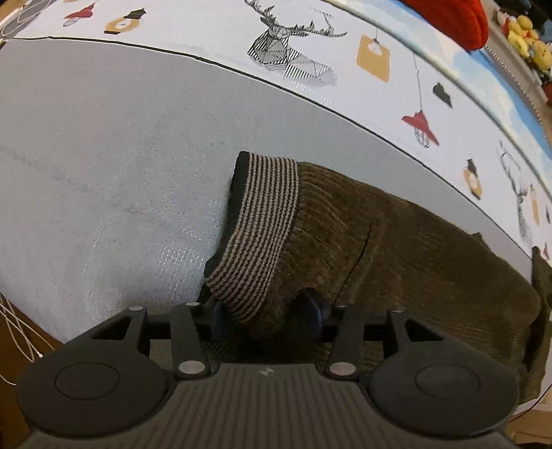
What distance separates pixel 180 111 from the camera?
0.237 metres

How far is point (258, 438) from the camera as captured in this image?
0.039m

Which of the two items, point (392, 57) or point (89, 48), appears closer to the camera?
point (89, 48)

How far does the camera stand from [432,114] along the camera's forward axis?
341 millimetres

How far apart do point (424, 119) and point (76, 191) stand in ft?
1.576

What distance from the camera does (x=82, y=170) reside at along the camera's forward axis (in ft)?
0.661

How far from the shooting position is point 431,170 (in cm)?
30.7

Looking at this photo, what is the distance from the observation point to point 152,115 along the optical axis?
0.229m

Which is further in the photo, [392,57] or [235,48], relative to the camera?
[392,57]

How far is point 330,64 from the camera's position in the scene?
304 mm

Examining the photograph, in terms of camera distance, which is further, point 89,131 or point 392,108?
point 392,108

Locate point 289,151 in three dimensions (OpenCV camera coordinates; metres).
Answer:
(0.021, -0.082, 0.255)

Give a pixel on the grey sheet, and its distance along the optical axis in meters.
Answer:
(104, 173), 0.207 meters

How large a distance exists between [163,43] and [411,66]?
17.12 inches

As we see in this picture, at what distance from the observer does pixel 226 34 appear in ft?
0.903

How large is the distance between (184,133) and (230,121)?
0.049 metres

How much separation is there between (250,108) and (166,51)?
147mm

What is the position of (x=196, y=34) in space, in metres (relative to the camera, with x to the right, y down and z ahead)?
(-0.100, -0.267, 0.264)
